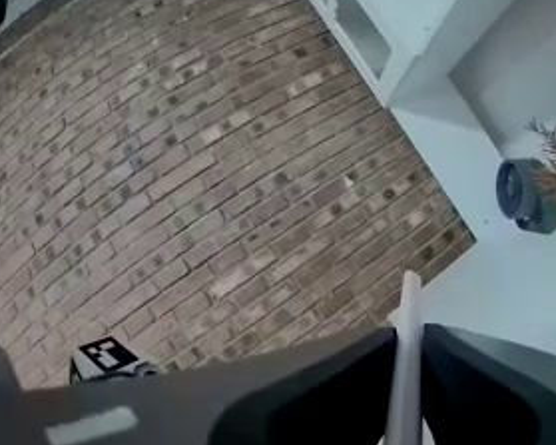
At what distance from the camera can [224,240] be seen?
3.262 feet

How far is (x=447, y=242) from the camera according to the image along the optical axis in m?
0.911

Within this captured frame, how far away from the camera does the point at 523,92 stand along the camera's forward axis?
565 millimetres

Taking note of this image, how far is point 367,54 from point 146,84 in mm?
760

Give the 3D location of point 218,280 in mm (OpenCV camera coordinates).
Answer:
(-185, 175, 993)

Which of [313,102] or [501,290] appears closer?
[501,290]

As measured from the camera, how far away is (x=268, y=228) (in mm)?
981

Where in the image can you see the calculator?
(409, 332)

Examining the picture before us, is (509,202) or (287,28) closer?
(509,202)

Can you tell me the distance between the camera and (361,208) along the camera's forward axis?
95.0cm

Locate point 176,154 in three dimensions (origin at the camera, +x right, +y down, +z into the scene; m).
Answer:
(-0.333, -0.207, 1.024)

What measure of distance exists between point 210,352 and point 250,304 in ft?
0.663

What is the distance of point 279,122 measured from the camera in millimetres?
990

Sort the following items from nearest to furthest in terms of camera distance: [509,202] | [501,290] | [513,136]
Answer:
[501,290]
[509,202]
[513,136]

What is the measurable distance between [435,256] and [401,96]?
1.770 ft

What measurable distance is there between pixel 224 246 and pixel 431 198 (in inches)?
27.05

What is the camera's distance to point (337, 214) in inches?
37.69

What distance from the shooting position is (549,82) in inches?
18.38
